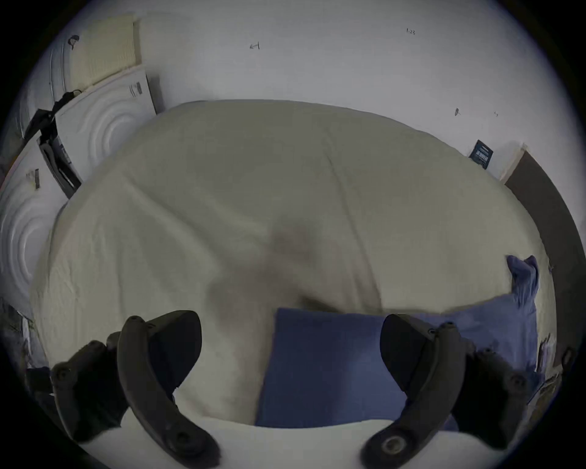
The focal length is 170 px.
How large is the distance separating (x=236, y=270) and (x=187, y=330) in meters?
0.085

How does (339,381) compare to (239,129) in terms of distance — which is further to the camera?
(239,129)

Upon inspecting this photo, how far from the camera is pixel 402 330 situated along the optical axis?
0.213 ft

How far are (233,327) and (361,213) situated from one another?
7.32 inches

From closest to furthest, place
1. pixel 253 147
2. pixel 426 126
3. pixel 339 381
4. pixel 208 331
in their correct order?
pixel 339 381 → pixel 208 331 → pixel 253 147 → pixel 426 126

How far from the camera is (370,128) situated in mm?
421

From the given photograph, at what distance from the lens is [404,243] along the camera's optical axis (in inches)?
7.13

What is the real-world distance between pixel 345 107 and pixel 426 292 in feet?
2.569

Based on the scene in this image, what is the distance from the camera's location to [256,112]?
44.1cm

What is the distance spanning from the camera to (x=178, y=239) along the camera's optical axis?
6.52 inches

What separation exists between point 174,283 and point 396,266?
229 millimetres

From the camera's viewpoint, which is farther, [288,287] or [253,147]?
[253,147]

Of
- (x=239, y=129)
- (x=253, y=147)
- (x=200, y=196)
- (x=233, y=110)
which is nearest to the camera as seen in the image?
(x=200, y=196)

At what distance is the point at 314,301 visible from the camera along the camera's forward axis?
14.0 cm

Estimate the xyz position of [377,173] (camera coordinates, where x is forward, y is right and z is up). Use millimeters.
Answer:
(262, 143, 105)

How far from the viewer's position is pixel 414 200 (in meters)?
0.230

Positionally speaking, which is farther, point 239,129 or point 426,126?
point 426,126

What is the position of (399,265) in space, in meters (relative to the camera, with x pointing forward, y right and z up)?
(0.164, 0.116, -0.033)

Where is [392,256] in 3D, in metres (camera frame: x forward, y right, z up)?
(0.170, 0.110, -0.023)

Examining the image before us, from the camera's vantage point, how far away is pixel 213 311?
0.423ft

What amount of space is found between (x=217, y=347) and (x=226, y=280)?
0.060 meters

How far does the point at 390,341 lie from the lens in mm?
71

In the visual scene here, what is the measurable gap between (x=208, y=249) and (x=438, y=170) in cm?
51.5
